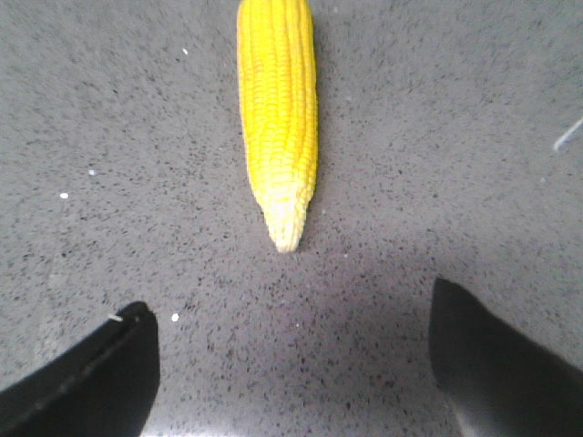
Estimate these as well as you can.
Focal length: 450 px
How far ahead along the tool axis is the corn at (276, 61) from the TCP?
About 18.8 cm

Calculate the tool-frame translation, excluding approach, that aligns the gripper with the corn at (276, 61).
1.2 cm to the left, then 5.8 cm up

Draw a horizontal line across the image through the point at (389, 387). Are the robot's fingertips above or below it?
Above

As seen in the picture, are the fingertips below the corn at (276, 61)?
Yes

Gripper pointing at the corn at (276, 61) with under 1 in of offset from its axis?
No

